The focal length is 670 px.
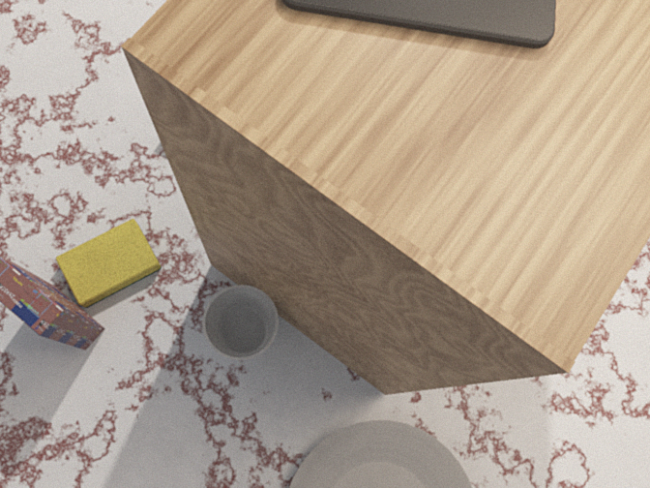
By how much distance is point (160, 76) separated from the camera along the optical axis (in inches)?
14.37

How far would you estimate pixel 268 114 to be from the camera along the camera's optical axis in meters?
0.36

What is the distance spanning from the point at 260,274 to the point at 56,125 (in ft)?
1.42

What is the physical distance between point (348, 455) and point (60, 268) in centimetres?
44.2

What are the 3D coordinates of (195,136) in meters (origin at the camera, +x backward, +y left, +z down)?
(-0.418, 0.081, -0.067)

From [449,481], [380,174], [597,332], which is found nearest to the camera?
[380,174]

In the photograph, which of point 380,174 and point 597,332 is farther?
point 597,332

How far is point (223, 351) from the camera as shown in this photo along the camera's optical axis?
2.634 feet

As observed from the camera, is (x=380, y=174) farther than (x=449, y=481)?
No

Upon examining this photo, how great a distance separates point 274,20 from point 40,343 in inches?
25.67

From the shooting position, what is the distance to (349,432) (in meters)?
0.85

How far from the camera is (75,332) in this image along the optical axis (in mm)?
791

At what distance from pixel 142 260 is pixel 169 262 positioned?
44 millimetres

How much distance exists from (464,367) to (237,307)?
458mm

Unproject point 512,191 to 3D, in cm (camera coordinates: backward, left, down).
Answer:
(-36.3, -10.2, -2.9)

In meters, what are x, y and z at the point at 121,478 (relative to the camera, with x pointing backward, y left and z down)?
(-0.840, 0.254, 0.293)

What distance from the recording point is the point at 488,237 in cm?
35.5

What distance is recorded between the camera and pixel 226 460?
855 millimetres

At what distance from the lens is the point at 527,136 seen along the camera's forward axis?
0.37 metres

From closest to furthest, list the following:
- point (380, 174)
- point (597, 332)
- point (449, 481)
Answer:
point (380, 174), point (449, 481), point (597, 332)

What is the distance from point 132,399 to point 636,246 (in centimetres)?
68.3

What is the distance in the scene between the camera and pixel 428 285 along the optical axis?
0.37 metres
